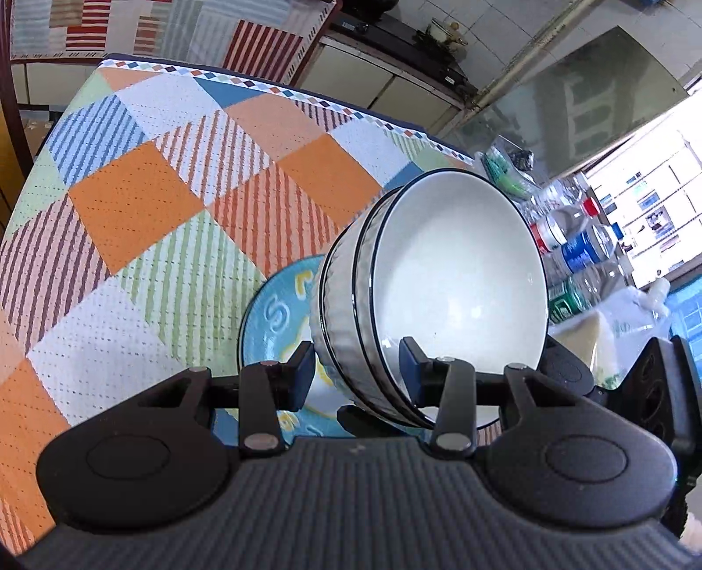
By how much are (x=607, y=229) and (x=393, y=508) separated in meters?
0.55

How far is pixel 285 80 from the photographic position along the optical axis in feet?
3.67

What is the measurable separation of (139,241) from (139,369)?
12.3 centimetres

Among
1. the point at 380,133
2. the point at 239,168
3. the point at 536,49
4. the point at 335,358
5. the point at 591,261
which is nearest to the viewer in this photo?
the point at 335,358

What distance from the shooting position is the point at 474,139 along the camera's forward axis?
1.17 m

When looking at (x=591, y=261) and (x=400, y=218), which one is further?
(x=591, y=261)

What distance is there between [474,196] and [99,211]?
13.18 inches

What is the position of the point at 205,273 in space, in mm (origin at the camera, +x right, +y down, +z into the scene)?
(-144, 3, 293)

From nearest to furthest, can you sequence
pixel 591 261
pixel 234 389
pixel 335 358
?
pixel 234 389 < pixel 335 358 < pixel 591 261

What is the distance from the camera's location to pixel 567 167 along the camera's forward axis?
2.619 ft

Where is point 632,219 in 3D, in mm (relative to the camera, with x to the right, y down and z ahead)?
(1019, -184, 864)

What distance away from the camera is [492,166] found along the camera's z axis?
0.57 meters

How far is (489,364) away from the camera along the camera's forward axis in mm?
163

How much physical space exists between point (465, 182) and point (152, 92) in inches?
17.25

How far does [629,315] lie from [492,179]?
1.151 ft

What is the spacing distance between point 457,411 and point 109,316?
287 mm

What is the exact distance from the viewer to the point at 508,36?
1.10 m

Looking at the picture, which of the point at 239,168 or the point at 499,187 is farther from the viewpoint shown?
the point at 499,187

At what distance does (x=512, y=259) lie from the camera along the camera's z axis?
168mm

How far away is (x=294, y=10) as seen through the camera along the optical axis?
2.771 ft

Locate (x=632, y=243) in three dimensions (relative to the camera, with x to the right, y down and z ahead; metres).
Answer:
(0.994, -0.095, 0.854)

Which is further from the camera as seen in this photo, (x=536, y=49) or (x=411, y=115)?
(x=411, y=115)

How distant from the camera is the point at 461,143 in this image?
1.23 metres
